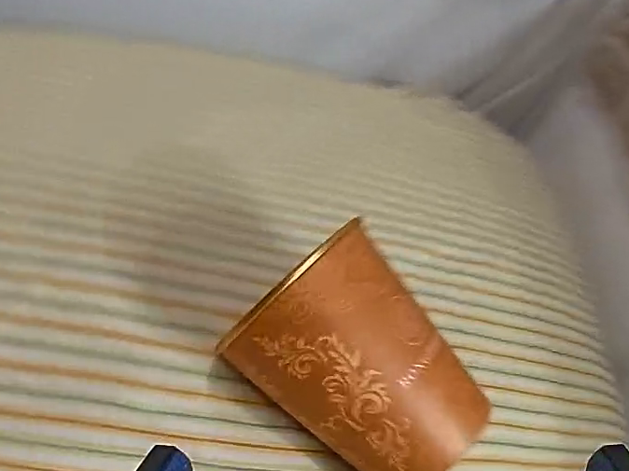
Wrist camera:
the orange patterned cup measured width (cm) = 5.7
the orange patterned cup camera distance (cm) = 18.4
